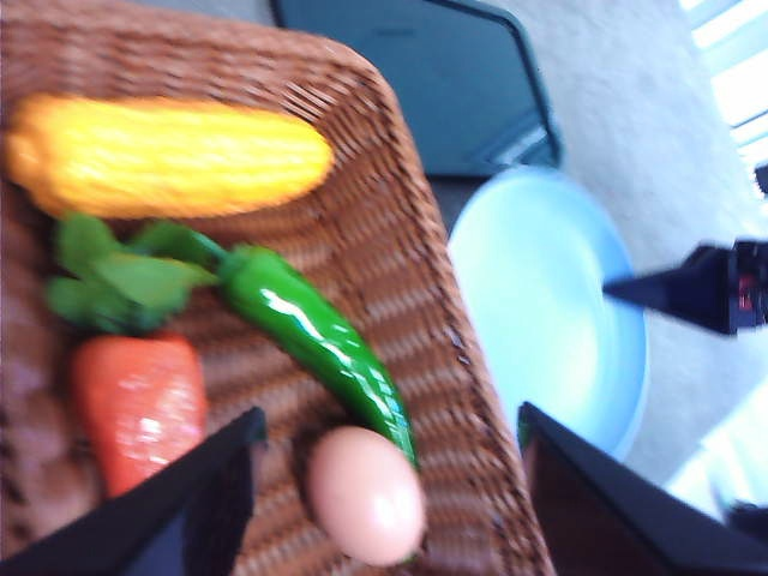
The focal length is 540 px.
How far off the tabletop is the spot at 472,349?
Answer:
approx. 0.06 m
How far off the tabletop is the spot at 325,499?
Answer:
approx. 0.04 m
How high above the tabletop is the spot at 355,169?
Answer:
approx. 0.04 m
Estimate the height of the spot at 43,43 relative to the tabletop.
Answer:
approx. 0.05 m
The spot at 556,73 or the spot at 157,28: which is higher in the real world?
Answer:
the spot at 157,28
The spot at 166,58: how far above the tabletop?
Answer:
approx. 0.05 m
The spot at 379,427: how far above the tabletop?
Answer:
approx. 0.03 m
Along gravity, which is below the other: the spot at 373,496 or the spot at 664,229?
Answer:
the spot at 664,229
